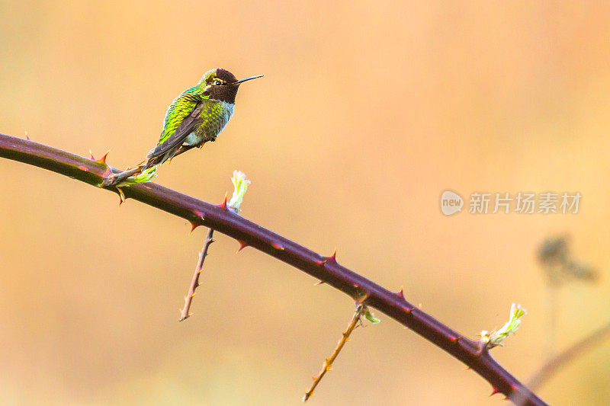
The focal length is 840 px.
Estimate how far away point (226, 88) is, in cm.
45.4
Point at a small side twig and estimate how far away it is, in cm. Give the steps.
Location: (336, 350)
Edge pixels: (304, 401), (364, 305)
Size in pixels = √((364 - 304)² + (401 - 305)²) = 113 px
Physical size ≈ 5.3 cm
Distance = focal length · physical size / size in pixels = 840 · 5.3 / 113 = 39.4 cm
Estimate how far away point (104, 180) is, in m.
0.392
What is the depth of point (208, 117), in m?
0.443
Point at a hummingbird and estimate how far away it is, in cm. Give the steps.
Location: (189, 123)
Edge pixels: (104, 185), (262, 75)
Size in pixels = √((262 - 104)² + (185 - 75)²) = 193 px
Physical size ≈ 10.2 cm
Distance = focal length · physical size / size in pixels = 840 · 10.2 / 193 = 44.4 cm
